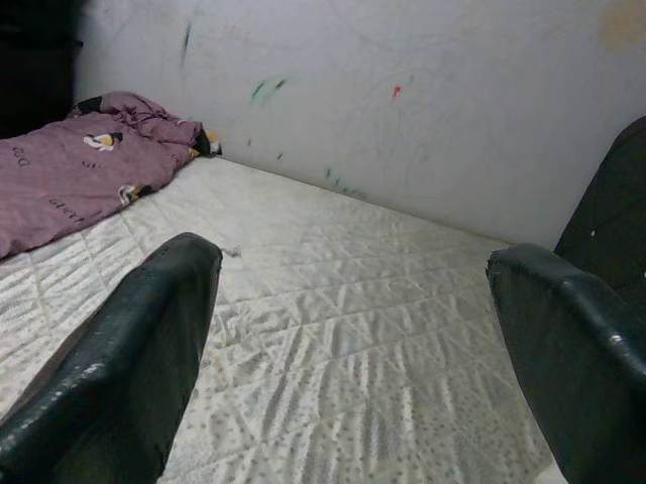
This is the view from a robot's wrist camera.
* **sensor-to-spot at 316,401 distance:** 586 mm
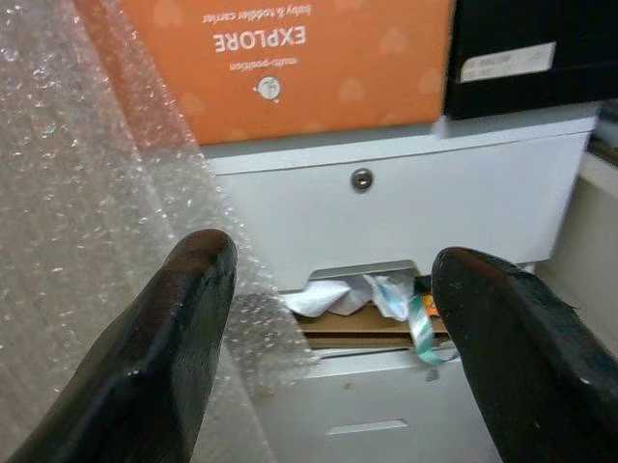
* **sensor-to-spot at 519,186 distance:** 381 mm
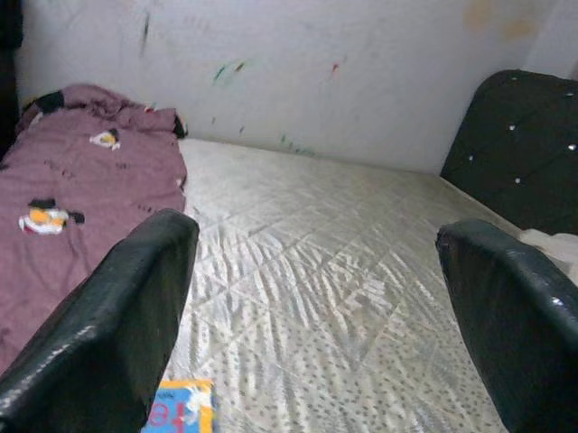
* **sensor-to-spot at 246,76 distance:** 1387 mm
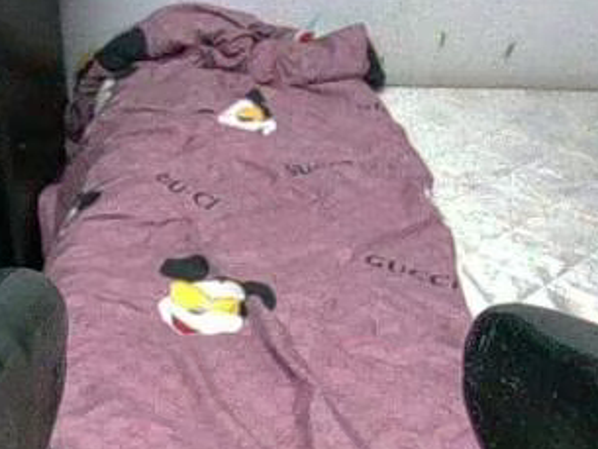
* **sensor-to-spot at 530,191 distance:** 1043 mm
